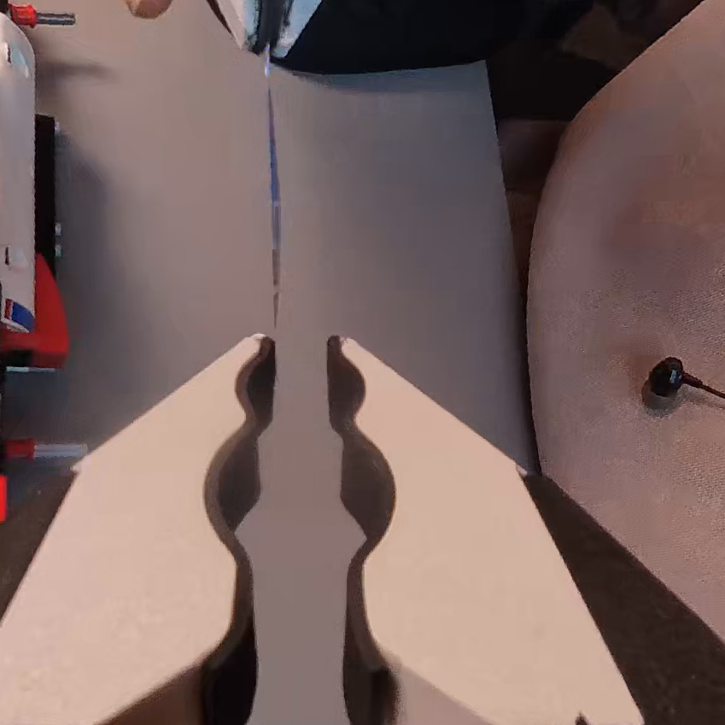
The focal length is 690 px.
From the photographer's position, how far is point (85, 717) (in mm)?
60

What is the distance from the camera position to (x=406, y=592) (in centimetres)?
7.7

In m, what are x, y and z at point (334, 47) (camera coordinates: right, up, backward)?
(-0.015, 0.136, -0.313)

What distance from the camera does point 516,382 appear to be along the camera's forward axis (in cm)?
32.5

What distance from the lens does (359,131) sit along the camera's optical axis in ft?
1.065

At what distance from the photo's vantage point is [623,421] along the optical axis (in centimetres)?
28.9

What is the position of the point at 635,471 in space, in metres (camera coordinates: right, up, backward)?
(0.107, -0.046, -0.282)

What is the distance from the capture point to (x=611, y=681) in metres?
0.069

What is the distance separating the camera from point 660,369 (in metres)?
0.278

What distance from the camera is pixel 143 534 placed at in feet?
0.268

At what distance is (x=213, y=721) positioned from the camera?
0.068 meters

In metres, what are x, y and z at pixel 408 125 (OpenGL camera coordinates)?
(0.019, 0.111, -0.341)
